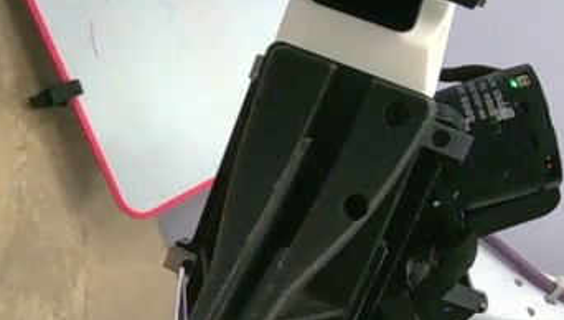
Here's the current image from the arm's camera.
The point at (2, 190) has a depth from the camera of 50cm.
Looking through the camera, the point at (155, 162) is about 62cm away.
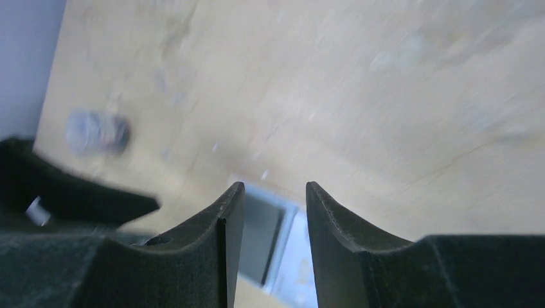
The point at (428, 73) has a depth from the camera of 21cm.
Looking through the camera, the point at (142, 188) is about 38cm away.
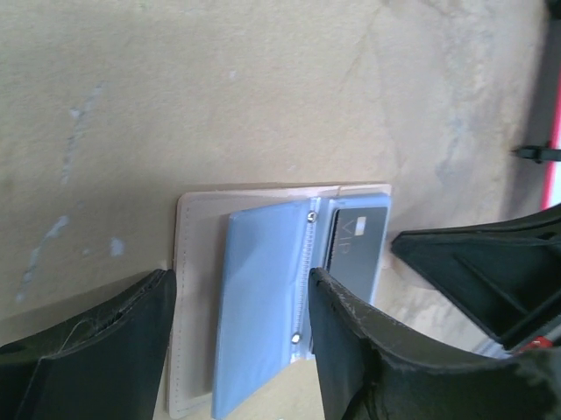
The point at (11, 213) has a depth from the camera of 11cm.
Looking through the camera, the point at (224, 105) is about 15cm away.
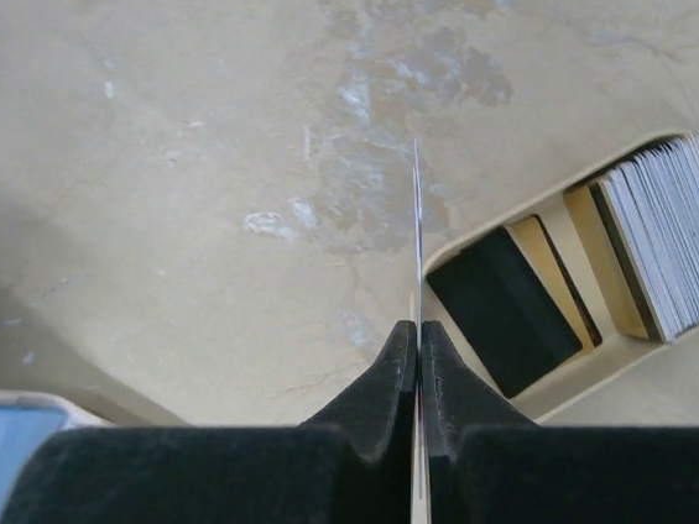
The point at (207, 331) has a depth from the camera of 32cm.
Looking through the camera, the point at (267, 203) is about 31cm away.
